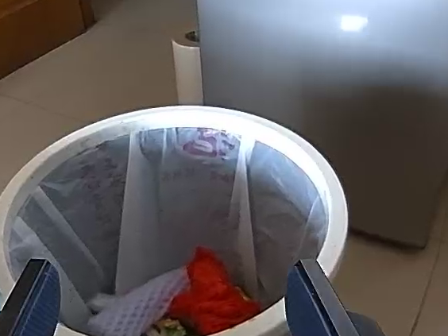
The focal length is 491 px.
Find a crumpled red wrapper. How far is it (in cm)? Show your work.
Pixel: (213, 291)
Opposite edges: (181, 321), (231, 277)
Size in the image = √((231 − 181)² + (321 − 277)²) = 67 px
Physical size ≈ 5.5 cm
Distance = focal length × physical size / size in the image = 491 × 5.5 / 67 = 40.3 cm
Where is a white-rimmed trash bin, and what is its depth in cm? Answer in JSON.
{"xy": [165, 121], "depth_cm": 42.1}
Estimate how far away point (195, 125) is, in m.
0.42
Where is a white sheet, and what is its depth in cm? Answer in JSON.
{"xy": [137, 303], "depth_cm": 40.7}
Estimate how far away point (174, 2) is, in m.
2.11
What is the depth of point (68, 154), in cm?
39.8
